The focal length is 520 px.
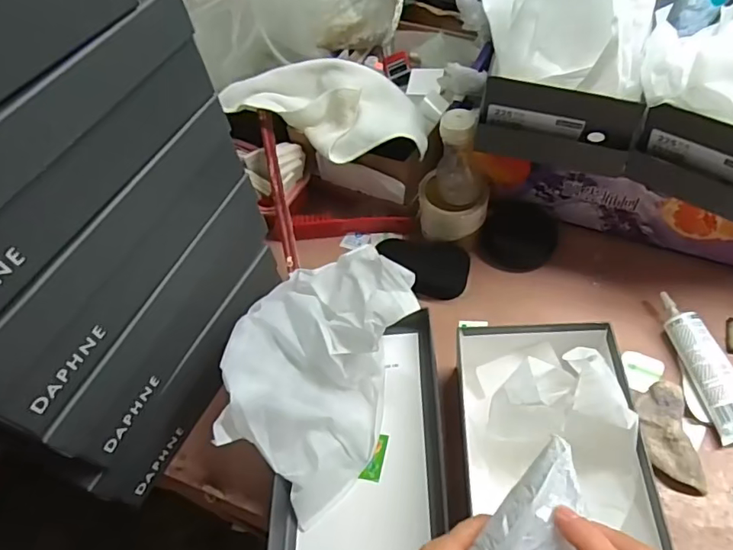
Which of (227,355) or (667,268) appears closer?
(227,355)

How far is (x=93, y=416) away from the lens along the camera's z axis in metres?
0.450

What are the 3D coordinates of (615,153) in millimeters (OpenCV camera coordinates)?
(265, -128, 531)

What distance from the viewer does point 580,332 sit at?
53.3 cm

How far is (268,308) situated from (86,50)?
281 mm

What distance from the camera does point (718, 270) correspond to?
62.3 cm

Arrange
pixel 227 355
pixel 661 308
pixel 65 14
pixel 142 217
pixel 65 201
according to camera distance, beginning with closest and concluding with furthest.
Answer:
pixel 65 14 < pixel 65 201 < pixel 142 217 < pixel 227 355 < pixel 661 308

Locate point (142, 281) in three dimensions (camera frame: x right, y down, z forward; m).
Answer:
(-0.191, 0.005, 0.459)

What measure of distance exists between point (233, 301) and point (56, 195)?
26.0cm

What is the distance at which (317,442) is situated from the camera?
1.702 feet

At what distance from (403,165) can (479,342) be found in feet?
0.806

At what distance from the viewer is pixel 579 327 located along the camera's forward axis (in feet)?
1.716

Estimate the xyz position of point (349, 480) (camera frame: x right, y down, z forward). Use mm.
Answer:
(-16, 211, 530)

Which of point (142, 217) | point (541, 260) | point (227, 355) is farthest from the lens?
point (541, 260)

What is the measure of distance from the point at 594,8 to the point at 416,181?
306 mm

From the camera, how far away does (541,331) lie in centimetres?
53.8

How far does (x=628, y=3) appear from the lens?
52.2cm

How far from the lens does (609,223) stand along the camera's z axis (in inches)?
25.78

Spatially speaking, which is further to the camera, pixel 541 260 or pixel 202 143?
pixel 541 260

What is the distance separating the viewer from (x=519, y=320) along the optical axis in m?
0.630

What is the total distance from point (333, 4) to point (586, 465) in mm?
667

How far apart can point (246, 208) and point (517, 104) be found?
30.6 cm
